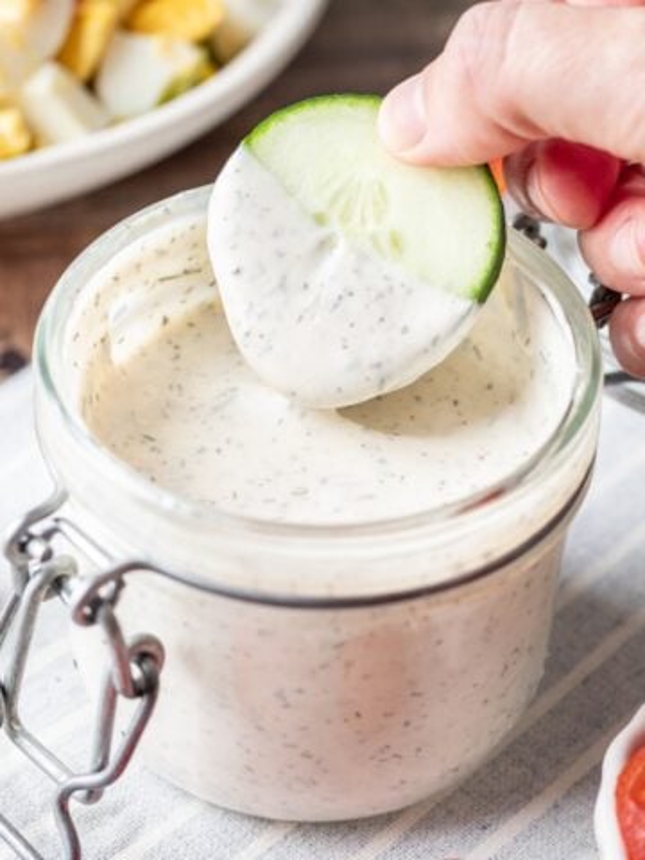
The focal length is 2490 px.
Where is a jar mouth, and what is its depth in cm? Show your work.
Location: (309, 531)
Endpoints: (40, 375), (588, 418)
Apparent size = √((588 − 40)² + (418 − 375)²) = 550 px
Physical size ≈ 9.0 cm
Distance = focal length × physical size ÷ apparent size = 2490 × 9.0 ÷ 550 = 40.7 cm
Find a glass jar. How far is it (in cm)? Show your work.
Location: (321, 604)
Endpoints: (47, 459), (536, 685)
Apparent size = √((536 − 47)² + (685 − 459)²) = 539 px
Physical size ≈ 8.7 cm
Distance = focal length × physical size ÷ apparent size = 2490 × 8.7 ÷ 539 = 40.2 cm
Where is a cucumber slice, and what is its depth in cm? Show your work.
Location: (348, 253)
Endpoints: (258, 128), (430, 364)
Apparent size = √((430 − 258)² + (364 − 128)²) = 292 px
Physical size ≈ 4.9 cm
Distance = focal length × physical size ÷ apparent size = 2490 × 4.9 ÷ 292 = 41.8 cm
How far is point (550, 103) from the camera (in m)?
0.409
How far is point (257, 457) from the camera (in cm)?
42.1
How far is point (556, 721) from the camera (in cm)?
46.1
